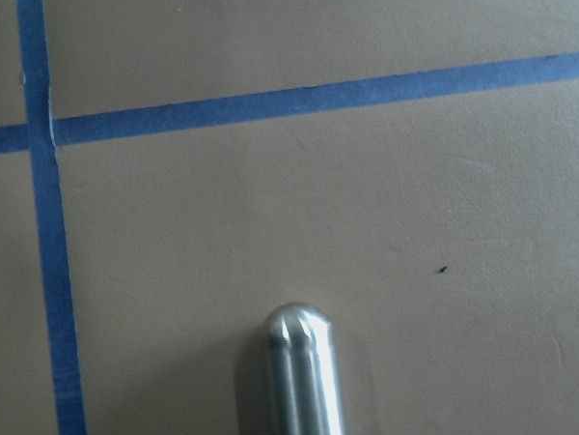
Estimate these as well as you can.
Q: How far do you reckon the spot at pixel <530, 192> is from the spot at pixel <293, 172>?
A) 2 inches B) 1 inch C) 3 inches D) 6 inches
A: C)
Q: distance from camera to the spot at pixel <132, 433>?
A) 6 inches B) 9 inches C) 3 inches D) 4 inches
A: A)
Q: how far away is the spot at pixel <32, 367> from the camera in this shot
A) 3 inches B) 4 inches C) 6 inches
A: C)
